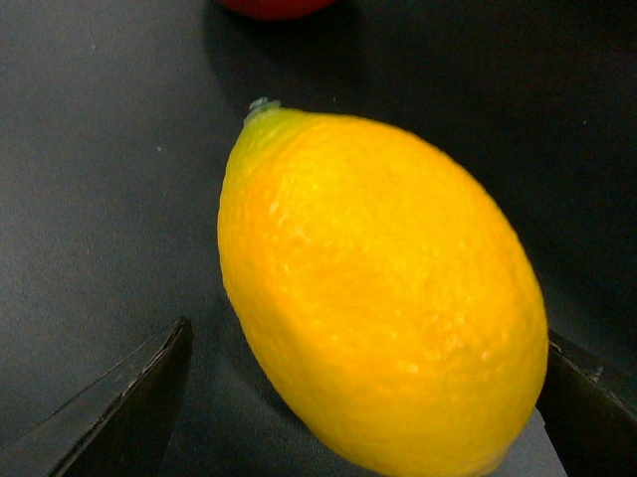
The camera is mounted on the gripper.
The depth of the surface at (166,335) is 8.9 cm.
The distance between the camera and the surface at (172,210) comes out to 13.1 cm.
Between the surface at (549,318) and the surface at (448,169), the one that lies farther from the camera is the surface at (549,318).
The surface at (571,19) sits 17.0 cm from the camera.
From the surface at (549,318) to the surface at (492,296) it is 8.7 cm.
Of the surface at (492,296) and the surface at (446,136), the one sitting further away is the surface at (446,136).
